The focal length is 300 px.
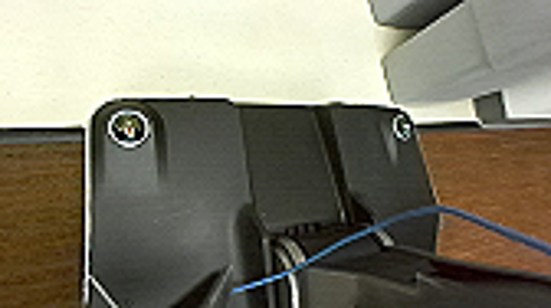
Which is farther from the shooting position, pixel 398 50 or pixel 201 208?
pixel 398 50

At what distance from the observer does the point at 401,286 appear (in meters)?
0.245

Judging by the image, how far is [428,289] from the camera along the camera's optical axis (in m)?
0.222

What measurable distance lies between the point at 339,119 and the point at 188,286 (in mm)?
399

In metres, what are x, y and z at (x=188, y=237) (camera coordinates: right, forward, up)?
(-0.125, 0.428, -0.121)

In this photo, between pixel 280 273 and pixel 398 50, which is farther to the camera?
pixel 398 50

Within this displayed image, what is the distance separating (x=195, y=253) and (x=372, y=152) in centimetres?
38.9

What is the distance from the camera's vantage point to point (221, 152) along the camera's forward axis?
47.9 centimetres

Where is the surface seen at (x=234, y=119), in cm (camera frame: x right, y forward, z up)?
(-6.9, 50.2, 5.8)

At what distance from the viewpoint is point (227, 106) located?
0.505 m

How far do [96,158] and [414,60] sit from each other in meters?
0.879

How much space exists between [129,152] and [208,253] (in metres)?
0.185

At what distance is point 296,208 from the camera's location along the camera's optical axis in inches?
20.75

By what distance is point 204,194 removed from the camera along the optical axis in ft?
1.481

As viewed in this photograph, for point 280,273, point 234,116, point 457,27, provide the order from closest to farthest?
point 280,273 → point 234,116 → point 457,27

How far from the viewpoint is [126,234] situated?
40.4cm

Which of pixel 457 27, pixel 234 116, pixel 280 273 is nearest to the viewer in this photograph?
pixel 280 273

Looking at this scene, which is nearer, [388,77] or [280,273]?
[280,273]

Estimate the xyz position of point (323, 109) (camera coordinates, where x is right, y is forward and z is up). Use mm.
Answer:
(98, 613, 91)

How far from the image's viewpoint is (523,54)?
73.8cm

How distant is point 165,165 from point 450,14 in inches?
33.43

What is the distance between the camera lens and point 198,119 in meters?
0.479

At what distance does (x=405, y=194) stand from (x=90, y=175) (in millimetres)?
562
